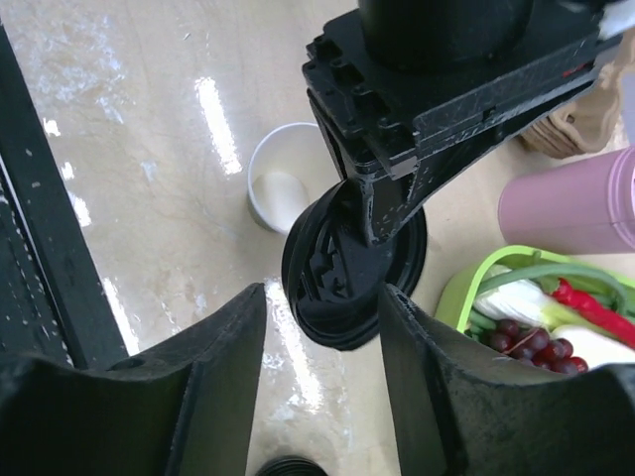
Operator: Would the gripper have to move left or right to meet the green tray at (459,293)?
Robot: right
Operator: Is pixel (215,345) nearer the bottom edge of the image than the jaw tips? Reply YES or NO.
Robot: YES
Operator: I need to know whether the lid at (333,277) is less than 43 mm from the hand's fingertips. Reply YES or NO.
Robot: NO
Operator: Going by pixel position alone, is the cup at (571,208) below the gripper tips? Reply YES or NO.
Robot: NO
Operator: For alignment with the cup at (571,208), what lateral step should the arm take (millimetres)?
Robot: right: 248 mm
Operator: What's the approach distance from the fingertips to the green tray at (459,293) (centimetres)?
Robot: roughly 12.8 cm
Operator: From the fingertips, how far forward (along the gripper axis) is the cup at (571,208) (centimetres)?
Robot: roughly 19.3 cm
